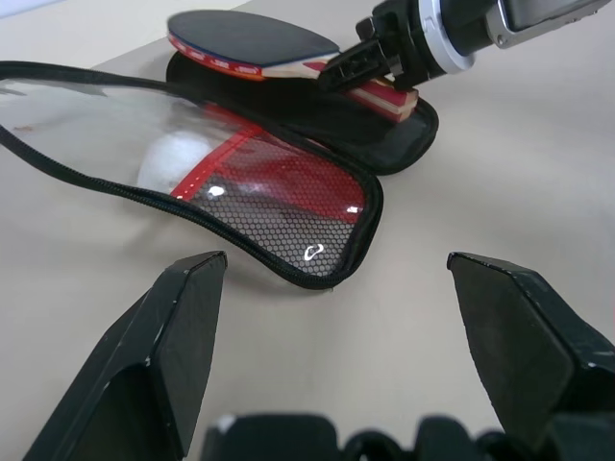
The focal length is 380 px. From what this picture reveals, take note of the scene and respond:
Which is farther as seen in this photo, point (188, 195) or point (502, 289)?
point (188, 195)

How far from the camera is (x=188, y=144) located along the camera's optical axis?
25.6cm

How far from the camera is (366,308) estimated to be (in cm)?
20.9

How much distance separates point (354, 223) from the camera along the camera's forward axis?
0.786 ft

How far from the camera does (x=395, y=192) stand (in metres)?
0.271

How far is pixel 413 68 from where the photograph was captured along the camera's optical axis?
0.262 meters

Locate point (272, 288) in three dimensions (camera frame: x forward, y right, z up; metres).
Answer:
(0.216, -0.020, -0.032)

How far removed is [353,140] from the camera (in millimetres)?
302

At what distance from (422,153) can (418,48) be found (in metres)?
0.075

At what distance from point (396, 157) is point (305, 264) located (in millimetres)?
125

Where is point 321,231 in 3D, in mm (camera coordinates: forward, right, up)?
(230, 8, 0)

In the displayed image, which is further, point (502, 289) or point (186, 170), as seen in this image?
point (186, 170)

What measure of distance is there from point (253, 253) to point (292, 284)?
0.036m

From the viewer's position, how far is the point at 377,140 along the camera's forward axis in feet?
0.989

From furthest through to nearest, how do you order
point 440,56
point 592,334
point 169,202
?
point 440,56
point 169,202
point 592,334

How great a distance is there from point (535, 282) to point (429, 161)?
0.769 feet

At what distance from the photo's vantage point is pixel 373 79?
283mm

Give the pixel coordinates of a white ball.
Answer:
[172,162]
